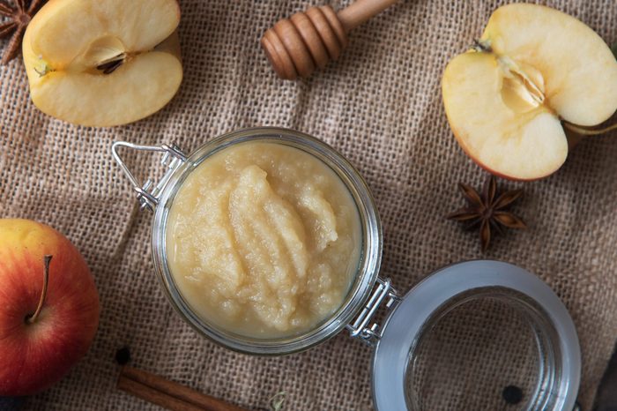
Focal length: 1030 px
What width must the gripper clear to close on the star anise at (487,210)? 1.3 inches
What's the grasp width for the metal wire clasp at (167,160)? 1.0 inches
Let's figure out how wide the jar rim at (365,256) is. 3.5 inches
How far does the apple stem at (44,291) lie from the point of view of this shot? 14.9 inches
